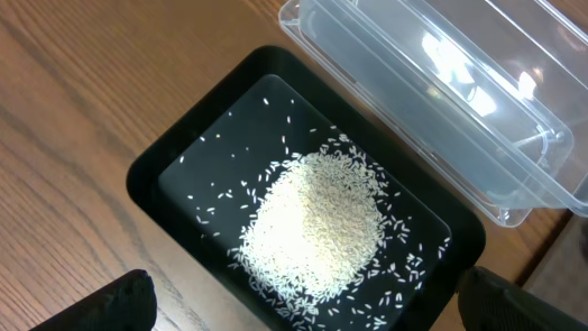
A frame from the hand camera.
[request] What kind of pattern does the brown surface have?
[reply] Wood grain
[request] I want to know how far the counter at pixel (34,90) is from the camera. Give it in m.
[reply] Estimated at 0.344 m.
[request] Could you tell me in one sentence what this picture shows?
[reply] A black tray holding a pile of small white grains sits on a wooden surface beside clear plastic containers, with dark gripper fingers at the bottom edge.
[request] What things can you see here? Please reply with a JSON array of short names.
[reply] ["black tray", "white grains", "clear plastic container", "wooden surface", "dark gripper fingers"]
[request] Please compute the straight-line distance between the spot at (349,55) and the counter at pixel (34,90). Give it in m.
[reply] Looks like 0.298 m.
